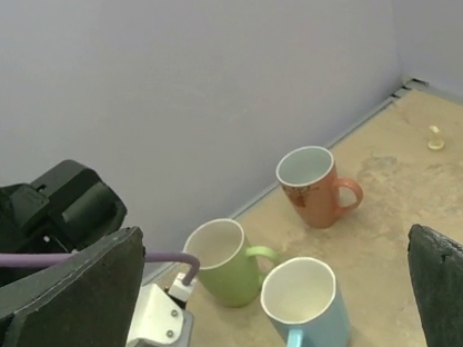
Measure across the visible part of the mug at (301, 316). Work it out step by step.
Actual size ~ 7.3 cm
Opposite edges: (275, 328), (342, 300)
Size in pixels = sqrt((342 - 275)**2 + (328 - 300)**2) = 73 px
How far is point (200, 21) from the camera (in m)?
0.68
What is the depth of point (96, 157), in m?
0.67
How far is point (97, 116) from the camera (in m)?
0.65
